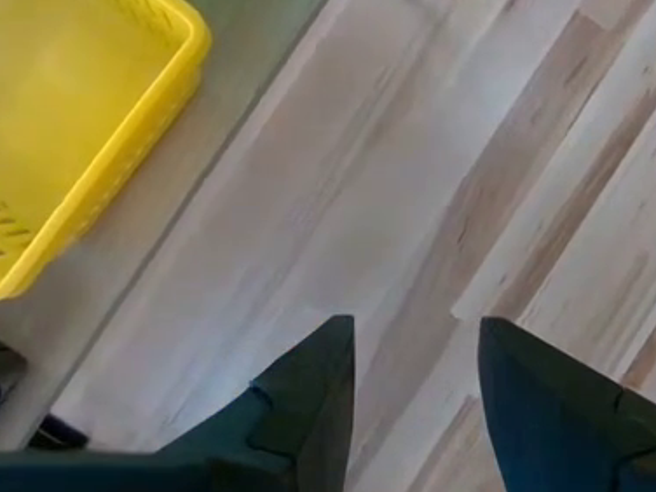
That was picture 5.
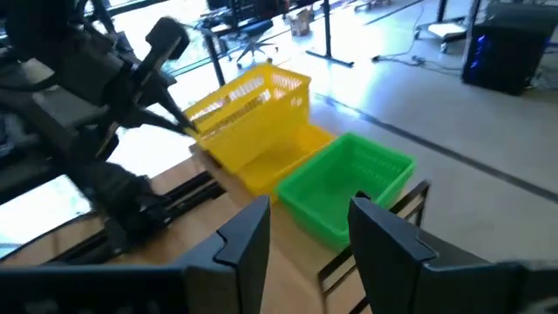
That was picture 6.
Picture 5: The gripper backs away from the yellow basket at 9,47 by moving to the right.
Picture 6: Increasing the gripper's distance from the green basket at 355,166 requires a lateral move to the left.
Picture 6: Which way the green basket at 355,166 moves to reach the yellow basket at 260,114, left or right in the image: left.
